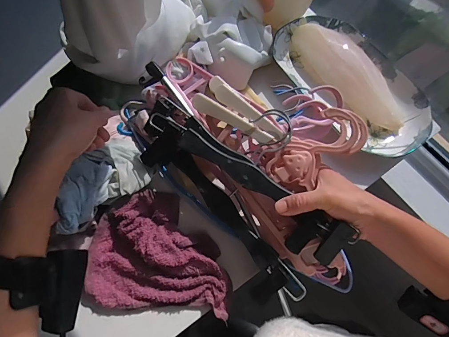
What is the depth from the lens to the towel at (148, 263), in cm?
41.0
